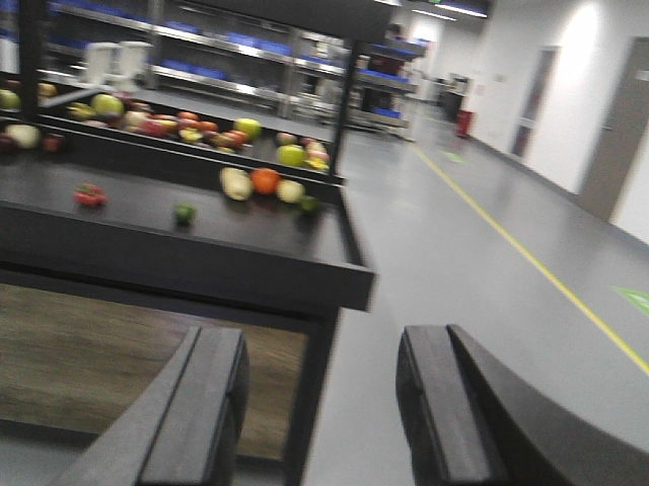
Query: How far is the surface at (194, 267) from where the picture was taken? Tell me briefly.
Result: The surface at (194, 267) is at a depth of 41.9 in.
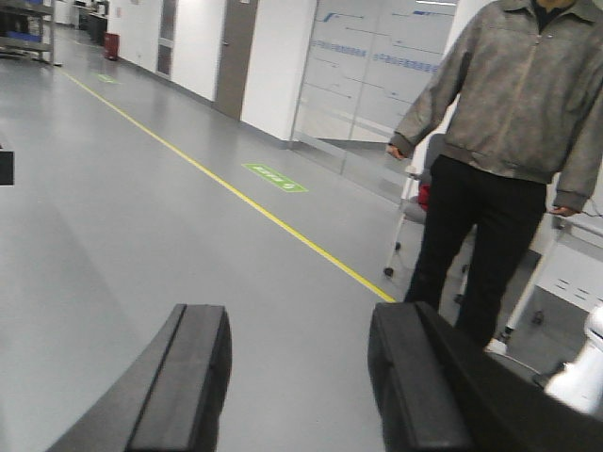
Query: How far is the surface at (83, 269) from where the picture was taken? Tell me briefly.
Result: The surface at (83, 269) is at a depth of 88.0 in.
